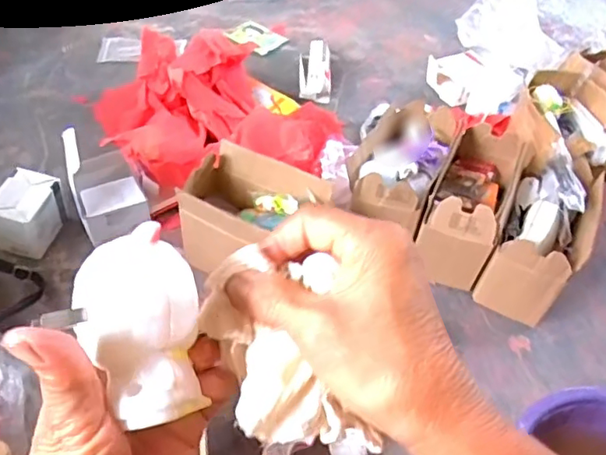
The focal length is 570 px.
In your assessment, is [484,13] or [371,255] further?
[484,13]

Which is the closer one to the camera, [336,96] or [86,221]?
[86,221]

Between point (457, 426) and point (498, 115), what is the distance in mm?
1006

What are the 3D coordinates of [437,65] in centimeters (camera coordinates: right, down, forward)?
(30.0, -36.1, 126.5)

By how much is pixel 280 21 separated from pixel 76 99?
0.54m

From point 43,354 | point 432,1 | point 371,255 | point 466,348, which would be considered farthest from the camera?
point 432,1

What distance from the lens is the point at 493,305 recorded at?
2.958ft

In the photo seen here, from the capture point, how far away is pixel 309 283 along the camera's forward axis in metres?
0.25

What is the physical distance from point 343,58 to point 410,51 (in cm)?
17.7

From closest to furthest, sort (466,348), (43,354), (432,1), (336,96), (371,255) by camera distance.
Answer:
(43,354), (371,255), (466,348), (336,96), (432,1)

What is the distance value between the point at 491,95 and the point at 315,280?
102.0 centimetres

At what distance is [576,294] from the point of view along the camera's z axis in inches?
36.48

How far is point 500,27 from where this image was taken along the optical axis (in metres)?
1.31

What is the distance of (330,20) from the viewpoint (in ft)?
4.67

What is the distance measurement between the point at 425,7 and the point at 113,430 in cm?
154.5

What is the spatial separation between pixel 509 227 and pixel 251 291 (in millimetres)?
645

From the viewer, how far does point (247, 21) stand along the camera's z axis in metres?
1.39

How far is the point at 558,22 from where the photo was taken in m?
1.52

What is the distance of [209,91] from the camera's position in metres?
1.09

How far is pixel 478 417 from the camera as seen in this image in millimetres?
219

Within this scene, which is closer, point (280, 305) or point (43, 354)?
point (43, 354)

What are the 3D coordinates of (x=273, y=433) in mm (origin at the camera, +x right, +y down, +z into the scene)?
(-12, 84, 231)

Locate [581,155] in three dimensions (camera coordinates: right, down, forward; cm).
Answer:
(42.9, -11.1, 87.3)
